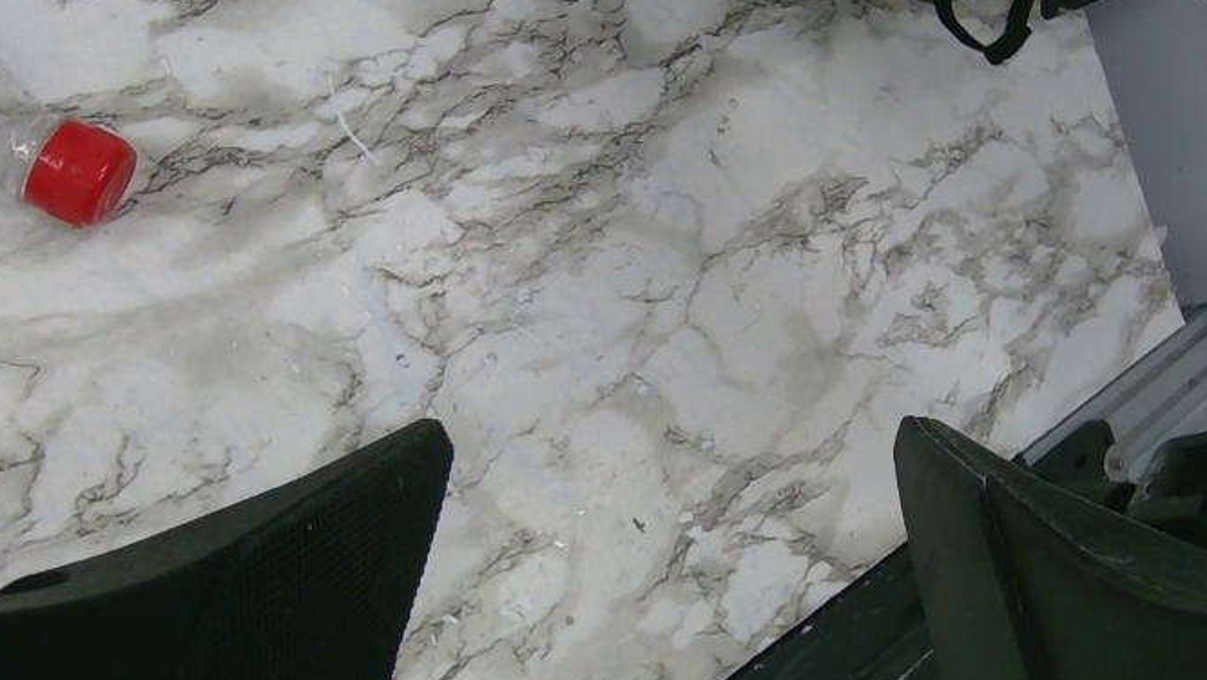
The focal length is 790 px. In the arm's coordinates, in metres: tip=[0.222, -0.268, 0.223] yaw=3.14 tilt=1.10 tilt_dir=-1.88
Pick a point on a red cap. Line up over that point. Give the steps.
Red cap: pixel (84, 164)
Going straight down, the gripper lands at: (433, 442)
Error right in the picture ≈ -0.120 m
Error up in the picture ≈ 0.087 m
Picture right, in the arm's axes = (cos(yaw), sin(yaw)) = (cos(3.14), sin(3.14)) = (-1.000, 0.002)
Picture up, in the arm's axes = (-sin(yaw), cos(yaw)) = (-0.002, -1.000)
Move = error right * picture right + error up * picture up = -0.120 * (-1.000, 0.002) + 0.087 * (-0.002, -1.000) = (0.120, -0.087) m
New position = tip + move = (0.222, -0.268) + (0.120, -0.087) = (0.342, -0.355) m
Distance to move = sqrt(0.120^2 + (-0.087)^2) = 0.148 m
Lined up before moving (within 0.02 m)? 0.148 >= 0.02, so no
